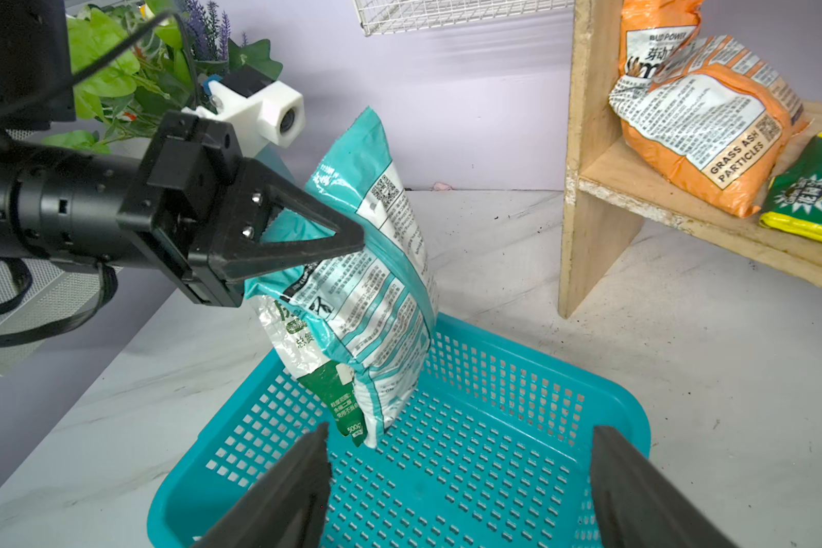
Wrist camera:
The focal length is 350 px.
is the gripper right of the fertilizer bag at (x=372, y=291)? Yes.
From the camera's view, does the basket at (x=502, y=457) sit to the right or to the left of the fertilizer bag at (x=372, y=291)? Right.
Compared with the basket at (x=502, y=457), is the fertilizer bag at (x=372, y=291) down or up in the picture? Up.
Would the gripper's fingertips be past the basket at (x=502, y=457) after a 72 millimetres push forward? No.
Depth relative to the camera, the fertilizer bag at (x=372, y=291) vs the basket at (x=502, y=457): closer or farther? Closer.
